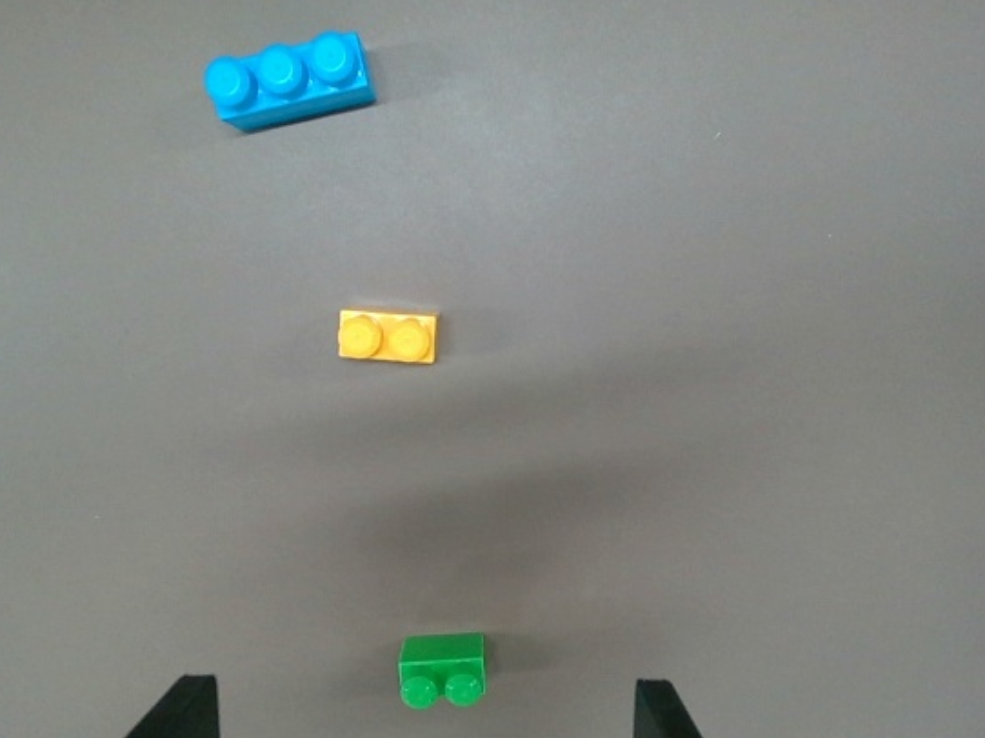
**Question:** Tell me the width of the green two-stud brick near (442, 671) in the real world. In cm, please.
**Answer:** Approx. 6.4 centimetres

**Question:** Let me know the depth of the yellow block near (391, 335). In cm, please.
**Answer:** Approx. 46.0 centimetres

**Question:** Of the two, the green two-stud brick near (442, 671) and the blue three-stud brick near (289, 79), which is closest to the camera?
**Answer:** The blue three-stud brick

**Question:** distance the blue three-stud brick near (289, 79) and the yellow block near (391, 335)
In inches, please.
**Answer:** Approx. 6.4 inches

